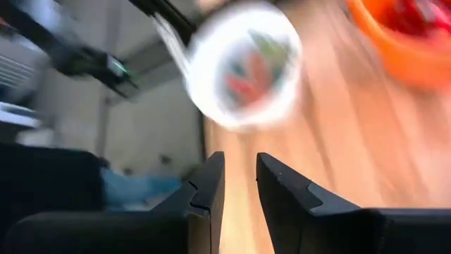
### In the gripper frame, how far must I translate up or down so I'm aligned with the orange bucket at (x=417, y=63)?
up 3.9 cm

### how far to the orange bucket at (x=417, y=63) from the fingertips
16.6 cm

